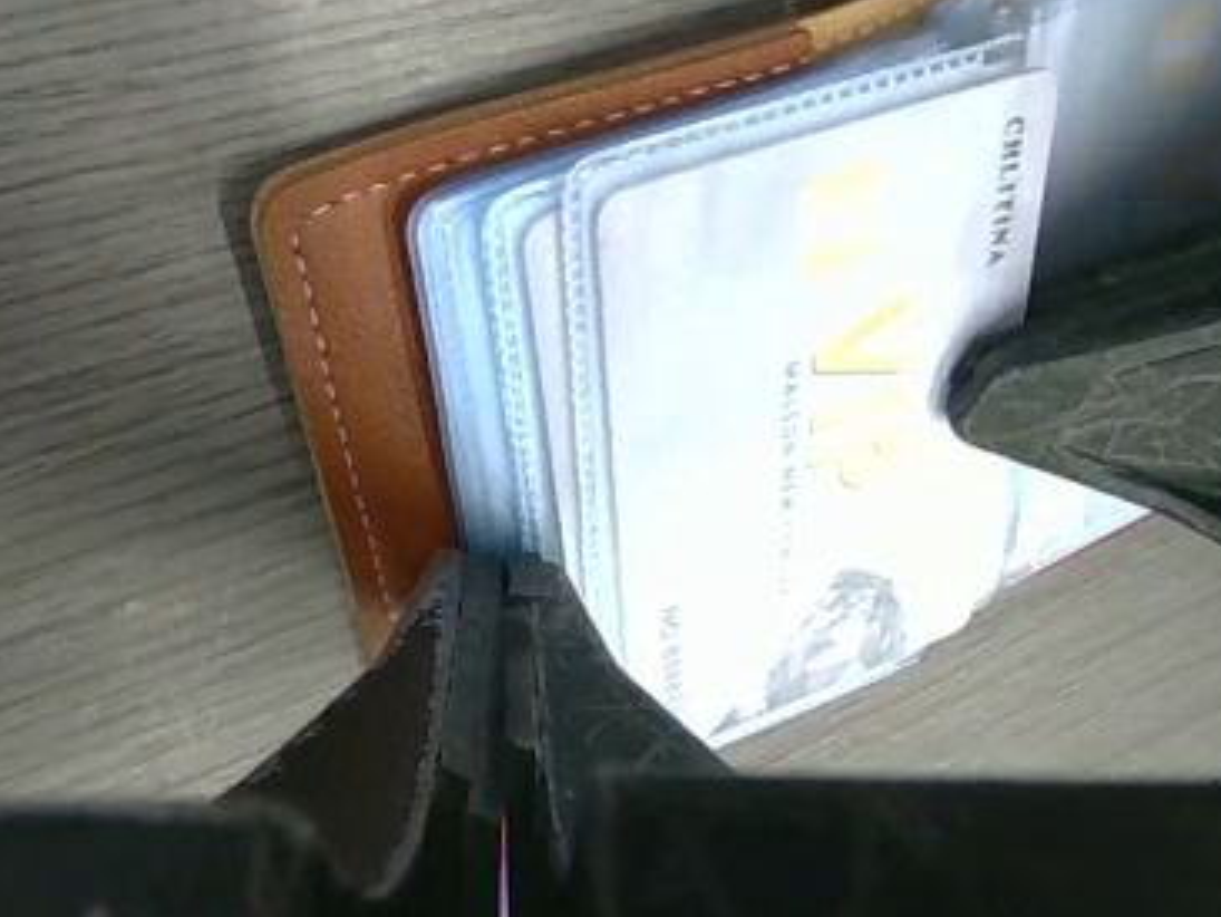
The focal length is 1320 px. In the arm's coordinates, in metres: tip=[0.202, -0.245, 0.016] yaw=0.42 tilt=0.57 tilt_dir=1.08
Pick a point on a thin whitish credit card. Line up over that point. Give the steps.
Thin whitish credit card: pixel (794, 289)
Spot straight below the gripper: (473, 555)
Gap right in the picture ≈ 0.033 m
Gap up in the picture ≈ 0.034 m
Picture right, in the arm's axes = (cos(yaw), sin(yaw)) = (cos(0.42), sin(0.42)) = (0.913, 0.408)
Picture up, in the arm's axes = (-sin(yaw), cos(yaw)) = (-0.408, 0.913)
Move = gap right × picture right + gap up × picture up = 0.033 × (0.913, 0.408) + 0.034 × (-0.408, 0.913) = (0.016, 0.045) m
New position = tip + move = (0.202, -0.245) + (0.016, 0.045) = (0.218, -0.200) m
Distance to move = √(0.016² + 0.045²) = 0.048 m
Lined up to begin with (within 0.02 m)? 0.048 ≥ 0.02, so no
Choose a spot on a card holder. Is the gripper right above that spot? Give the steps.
Card holder: pixel (332, 245)
Spot straight below the gripper: (473, 555)
Gap right in the picture ≈ -0.016 m
Gap up in the picture ≈ 0.045 m
Picture right, in the arm's axes = (cos(yaw), sin(yaw)) = (cos(0.42), sin(0.42)) = (0.913, 0.408)
Picture up, in the arm's axes = (-sin(yaw), cos(yaw)) = (-0.408, 0.913)
Move = gap right × picture right + gap up × picture up = -0.016 × (0.913, 0.408) + 0.045 × (-0.408, 0.913) = (-0.033, 0.035) m
New position = tip + move = (0.202, -0.245) + (-0.033, 0.035) = (0.169, -0.210) m
Distance to move = √((-0.033)² + 0.035²) = 0.048 m
Lined up (within 0.02 m)? 0.048 ≥ 0.02, so no
